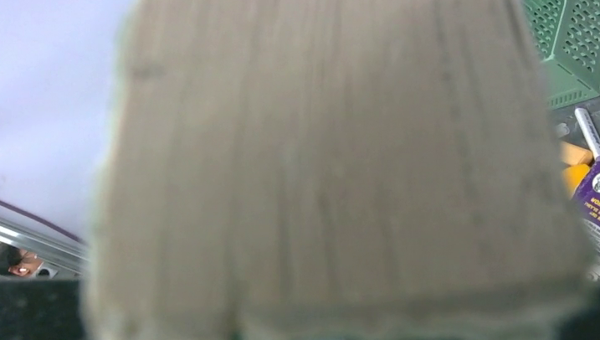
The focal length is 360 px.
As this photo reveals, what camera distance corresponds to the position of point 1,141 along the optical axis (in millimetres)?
719

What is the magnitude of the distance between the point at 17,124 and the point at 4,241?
0.245 metres

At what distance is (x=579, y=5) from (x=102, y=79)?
2.713 ft

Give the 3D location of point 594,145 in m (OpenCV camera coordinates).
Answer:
(0.341, -0.029, 0.399)

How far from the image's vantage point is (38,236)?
0.767 m

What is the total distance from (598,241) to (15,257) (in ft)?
3.230

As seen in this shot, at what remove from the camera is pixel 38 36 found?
64.2 centimetres

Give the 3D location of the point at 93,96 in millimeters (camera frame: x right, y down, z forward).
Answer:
(-398, -141, 713)

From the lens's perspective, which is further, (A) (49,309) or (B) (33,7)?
(B) (33,7)

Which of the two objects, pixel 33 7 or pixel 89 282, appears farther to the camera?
pixel 33 7

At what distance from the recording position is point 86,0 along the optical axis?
2.001ft

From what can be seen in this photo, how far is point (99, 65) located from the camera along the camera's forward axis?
2.284 ft

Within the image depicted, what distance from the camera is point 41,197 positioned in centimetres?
75.7

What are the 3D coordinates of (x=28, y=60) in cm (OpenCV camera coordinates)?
(-48.5, -19.5, 66.6)

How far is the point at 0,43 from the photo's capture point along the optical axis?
2.110ft

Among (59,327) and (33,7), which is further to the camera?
(33,7)

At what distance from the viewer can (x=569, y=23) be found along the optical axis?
0.506 meters

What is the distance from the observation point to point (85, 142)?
0.737 metres

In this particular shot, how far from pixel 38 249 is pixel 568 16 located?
1050 mm

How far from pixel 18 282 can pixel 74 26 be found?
29.60 inches

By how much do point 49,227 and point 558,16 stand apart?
1023 millimetres
